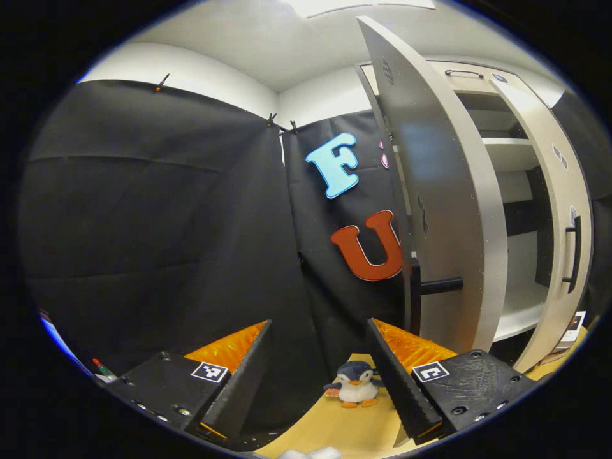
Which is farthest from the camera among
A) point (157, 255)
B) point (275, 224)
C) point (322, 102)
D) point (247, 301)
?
point (322, 102)

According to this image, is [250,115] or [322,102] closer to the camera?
[250,115]

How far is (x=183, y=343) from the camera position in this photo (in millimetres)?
469

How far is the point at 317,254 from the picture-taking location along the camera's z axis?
96.2 centimetres

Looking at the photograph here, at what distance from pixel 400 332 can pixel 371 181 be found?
0.84 metres

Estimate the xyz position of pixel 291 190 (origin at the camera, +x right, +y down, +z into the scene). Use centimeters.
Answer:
(-7.2, -21.4, 98.1)

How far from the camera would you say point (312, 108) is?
1.24 metres

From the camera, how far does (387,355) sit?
8.3 centimetres

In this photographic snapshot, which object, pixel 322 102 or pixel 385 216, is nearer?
pixel 385 216

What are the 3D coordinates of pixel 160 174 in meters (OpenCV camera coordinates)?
(-0.448, -0.189, 0.488)

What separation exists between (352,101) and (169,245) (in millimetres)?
1339

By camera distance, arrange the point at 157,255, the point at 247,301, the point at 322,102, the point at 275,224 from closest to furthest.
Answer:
1. the point at 157,255
2. the point at 247,301
3. the point at 275,224
4. the point at 322,102

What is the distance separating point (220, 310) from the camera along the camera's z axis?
606mm

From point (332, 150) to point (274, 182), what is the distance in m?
0.33

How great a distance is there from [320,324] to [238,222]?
0.71 metres

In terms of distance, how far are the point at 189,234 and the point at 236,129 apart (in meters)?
0.52

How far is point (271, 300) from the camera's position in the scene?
0.78 m

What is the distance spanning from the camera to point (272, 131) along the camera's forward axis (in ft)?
3.01

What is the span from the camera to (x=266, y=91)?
1.31 metres

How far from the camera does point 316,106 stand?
4.012ft

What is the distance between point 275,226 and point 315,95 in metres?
1.19

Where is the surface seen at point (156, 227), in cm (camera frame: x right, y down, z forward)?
(-43.6, -1.0, 48.2)
